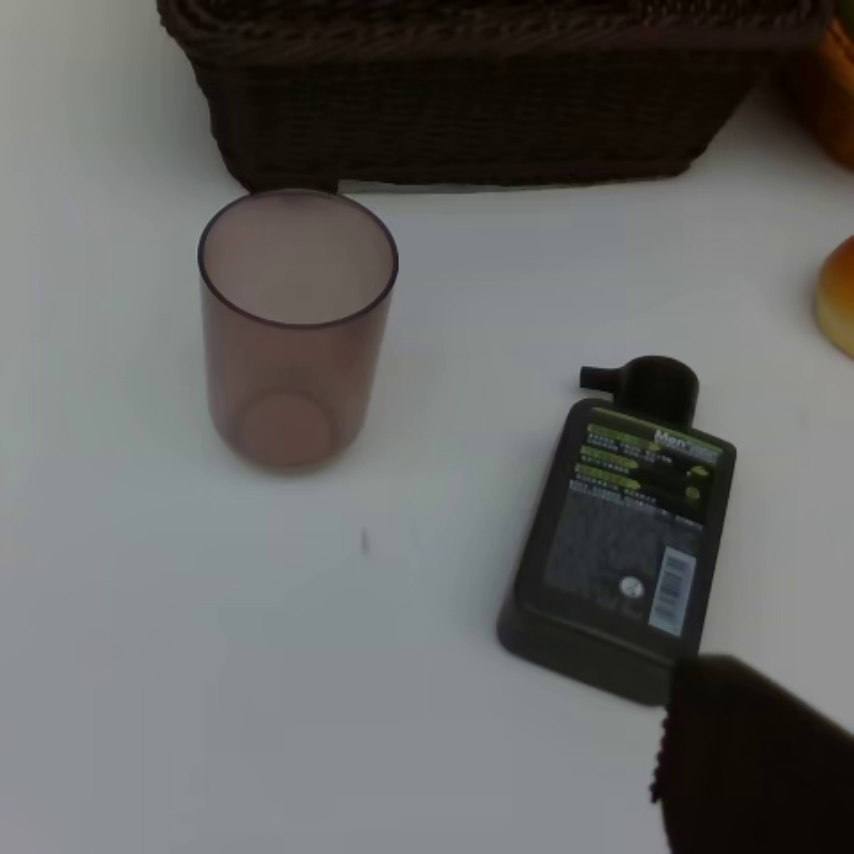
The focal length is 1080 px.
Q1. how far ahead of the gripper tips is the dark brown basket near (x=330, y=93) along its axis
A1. 39 cm

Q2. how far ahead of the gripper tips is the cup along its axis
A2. 30 cm

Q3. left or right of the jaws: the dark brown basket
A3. right

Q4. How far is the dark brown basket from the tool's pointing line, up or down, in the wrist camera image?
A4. up by 3 cm

